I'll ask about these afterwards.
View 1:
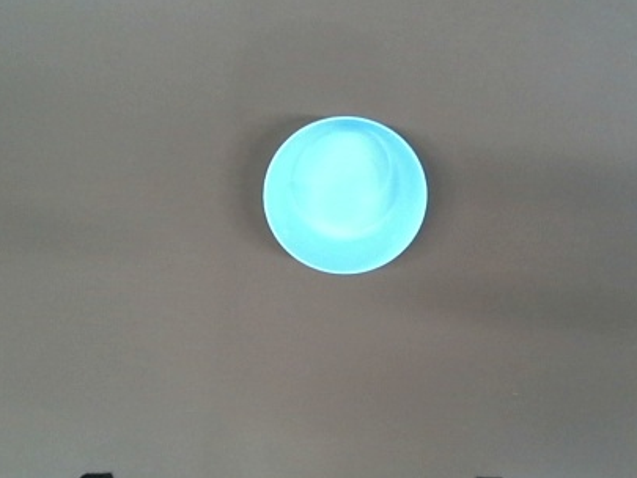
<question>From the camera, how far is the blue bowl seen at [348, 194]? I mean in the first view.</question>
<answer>Around 0.487 m.</answer>
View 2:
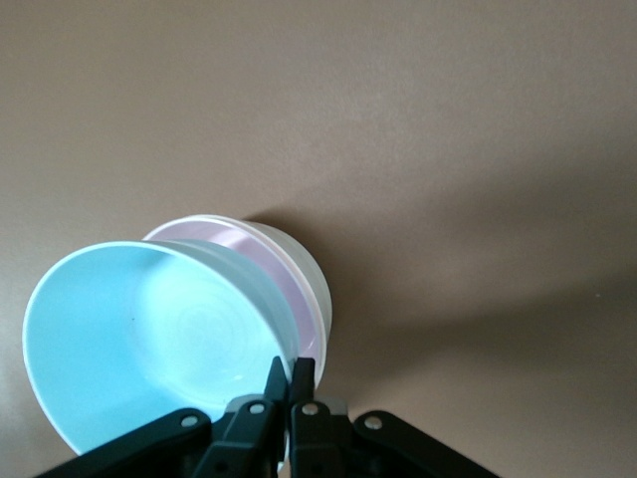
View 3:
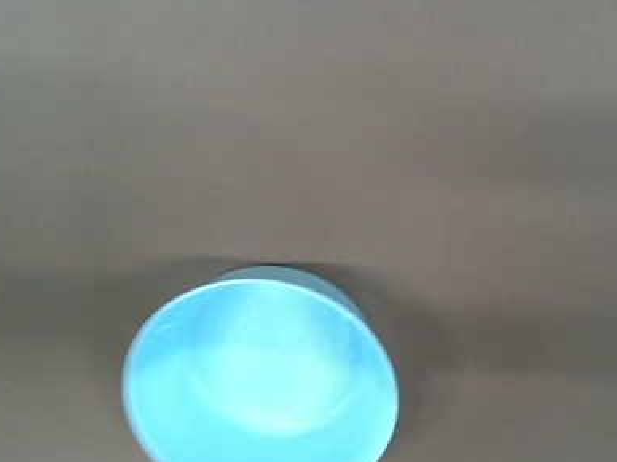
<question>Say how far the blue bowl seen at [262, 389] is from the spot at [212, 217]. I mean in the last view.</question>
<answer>Around 0.093 m.</answer>
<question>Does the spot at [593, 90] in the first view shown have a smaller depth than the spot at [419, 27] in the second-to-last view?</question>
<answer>No.</answer>
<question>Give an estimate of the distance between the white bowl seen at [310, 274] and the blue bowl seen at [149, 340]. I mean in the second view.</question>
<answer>Around 0.090 m.</answer>
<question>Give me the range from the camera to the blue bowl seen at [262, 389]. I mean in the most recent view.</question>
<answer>Around 0.315 m.</answer>
